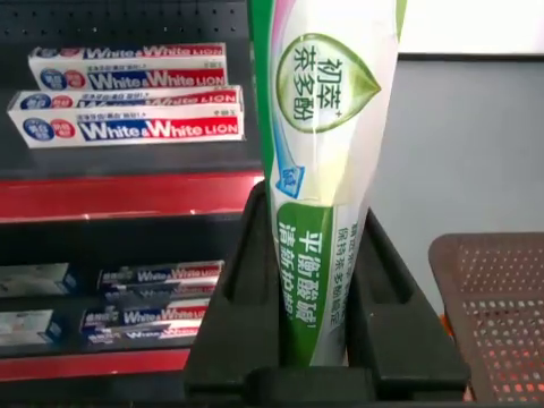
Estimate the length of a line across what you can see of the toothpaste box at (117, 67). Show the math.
Physical span ≈ 21.3 cm
Edges: (32, 70), (226, 64)
Apparent span = sqrt((226 - 32)^2 + (70 - 64)^2) = 194 px
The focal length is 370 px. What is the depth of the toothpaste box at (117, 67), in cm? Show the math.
Distance from the camera = focal length * physical span / apparent span = 370 * 21.3 / 194 = 40.6 cm
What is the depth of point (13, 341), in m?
0.634
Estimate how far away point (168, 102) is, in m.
0.357
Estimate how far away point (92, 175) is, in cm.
35.4
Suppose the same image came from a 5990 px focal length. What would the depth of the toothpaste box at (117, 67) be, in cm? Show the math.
Distance from the camera = focal length * physical span / apparent span = 5990 * 21.3 / 194 = 657.7 cm
